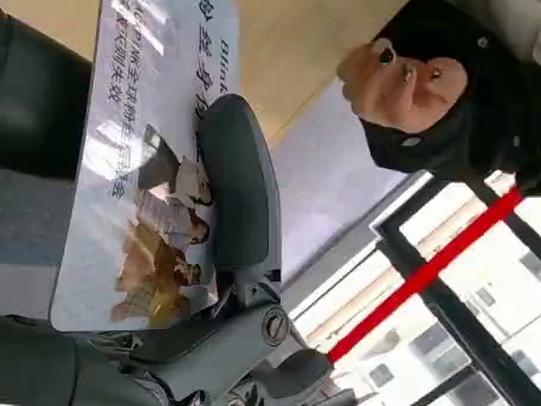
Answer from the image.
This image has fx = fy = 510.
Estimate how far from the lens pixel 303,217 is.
290.2 centimetres
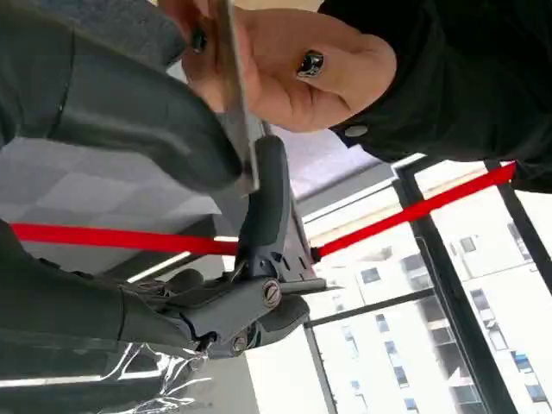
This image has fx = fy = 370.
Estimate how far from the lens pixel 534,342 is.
278.7 centimetres
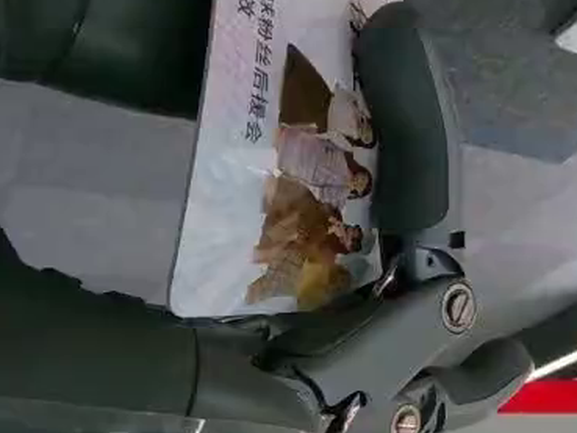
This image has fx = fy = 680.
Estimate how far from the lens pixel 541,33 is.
137.4 centimetres
